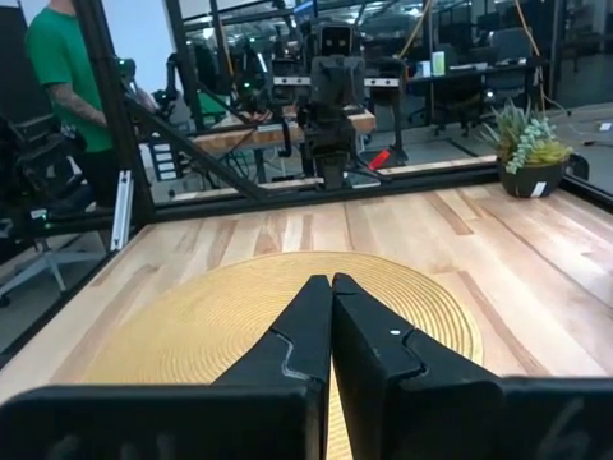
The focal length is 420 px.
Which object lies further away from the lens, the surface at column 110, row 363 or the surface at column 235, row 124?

surface at column 235, row 124

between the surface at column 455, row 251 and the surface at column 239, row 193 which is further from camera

surface at column 239, row 193

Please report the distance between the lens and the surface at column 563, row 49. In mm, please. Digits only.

4280

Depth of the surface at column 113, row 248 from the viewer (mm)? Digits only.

677

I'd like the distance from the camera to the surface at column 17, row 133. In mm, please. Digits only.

733

